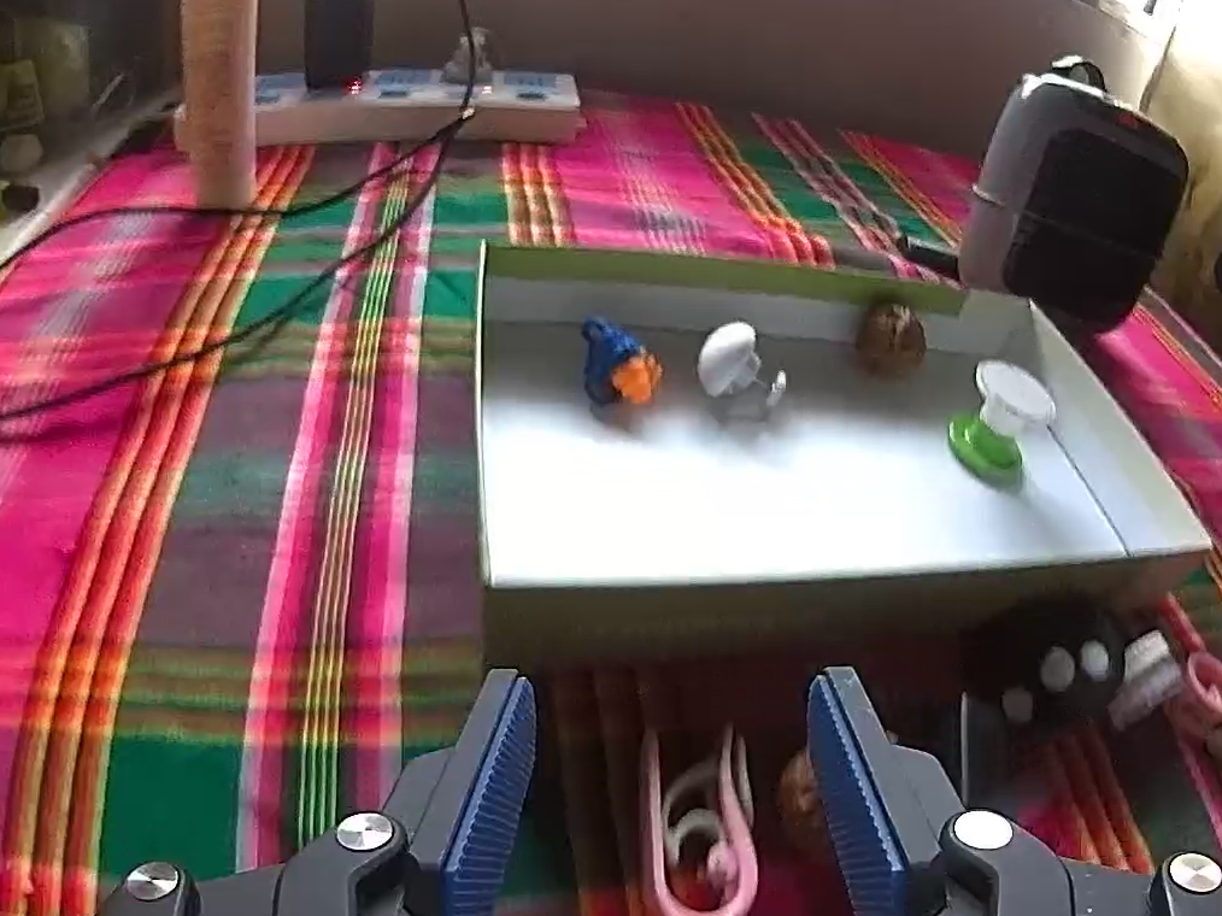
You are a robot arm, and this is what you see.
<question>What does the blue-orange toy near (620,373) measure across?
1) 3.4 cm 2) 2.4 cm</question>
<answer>2)</answer>
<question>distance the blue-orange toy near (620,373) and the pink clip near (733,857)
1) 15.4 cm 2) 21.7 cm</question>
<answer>1)</answer>
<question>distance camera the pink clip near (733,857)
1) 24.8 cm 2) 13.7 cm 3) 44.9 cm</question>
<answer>2)</answer>
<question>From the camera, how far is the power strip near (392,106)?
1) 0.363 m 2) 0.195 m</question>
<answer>1)</answer>
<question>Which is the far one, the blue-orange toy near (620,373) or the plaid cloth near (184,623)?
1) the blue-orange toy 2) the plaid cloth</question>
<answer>1)</answer>
